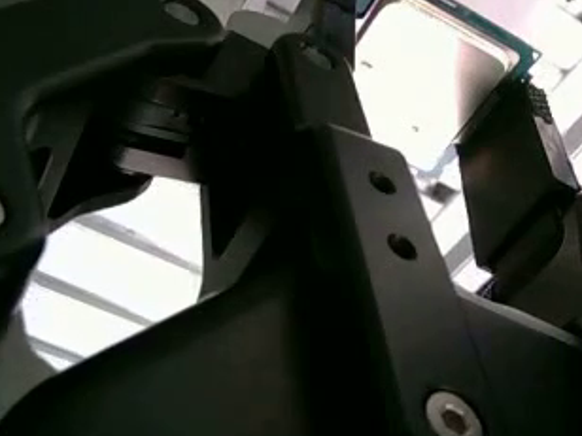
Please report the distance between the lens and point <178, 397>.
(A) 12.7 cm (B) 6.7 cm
(B)
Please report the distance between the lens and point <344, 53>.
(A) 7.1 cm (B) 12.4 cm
(B)
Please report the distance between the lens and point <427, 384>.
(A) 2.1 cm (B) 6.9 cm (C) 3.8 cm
(B)
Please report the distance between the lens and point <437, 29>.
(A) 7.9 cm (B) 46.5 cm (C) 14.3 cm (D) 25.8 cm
(C)
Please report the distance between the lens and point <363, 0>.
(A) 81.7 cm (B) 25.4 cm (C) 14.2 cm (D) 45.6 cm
(C)
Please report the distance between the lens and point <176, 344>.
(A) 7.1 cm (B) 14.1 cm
(A)
